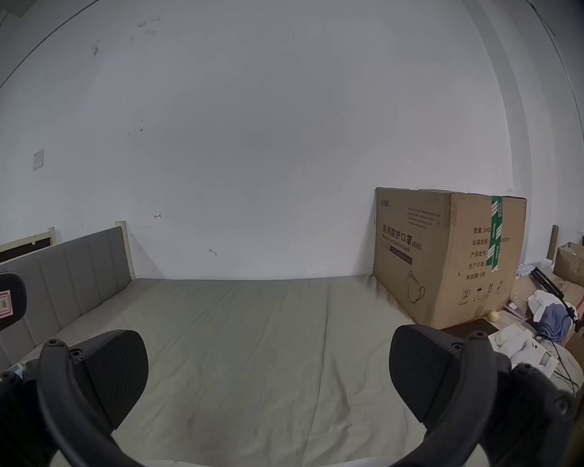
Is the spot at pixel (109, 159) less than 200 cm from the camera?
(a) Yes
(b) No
(a) Yes
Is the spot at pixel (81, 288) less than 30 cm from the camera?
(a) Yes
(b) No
(b) No
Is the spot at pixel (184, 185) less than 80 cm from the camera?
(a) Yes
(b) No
(b) No
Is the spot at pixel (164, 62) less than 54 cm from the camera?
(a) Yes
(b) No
(b) No
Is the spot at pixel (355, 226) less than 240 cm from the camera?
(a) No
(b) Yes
(b) Yes
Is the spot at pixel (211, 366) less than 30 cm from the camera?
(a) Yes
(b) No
(b) No
